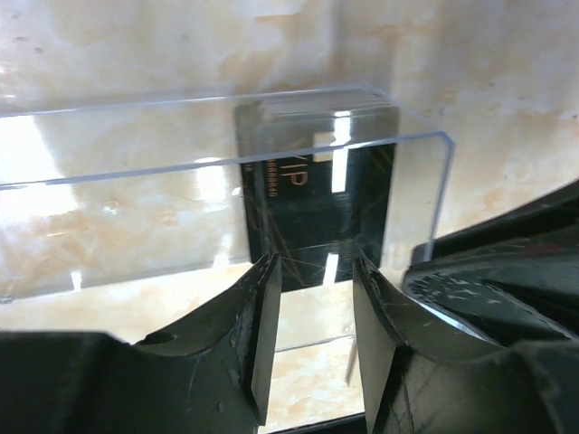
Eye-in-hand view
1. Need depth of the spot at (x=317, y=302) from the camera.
24.6 cm
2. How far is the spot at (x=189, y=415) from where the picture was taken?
5.5 cm
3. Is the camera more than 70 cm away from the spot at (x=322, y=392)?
no
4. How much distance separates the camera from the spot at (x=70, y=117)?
15.9 cm
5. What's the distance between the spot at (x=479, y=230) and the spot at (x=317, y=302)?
12.4 cm
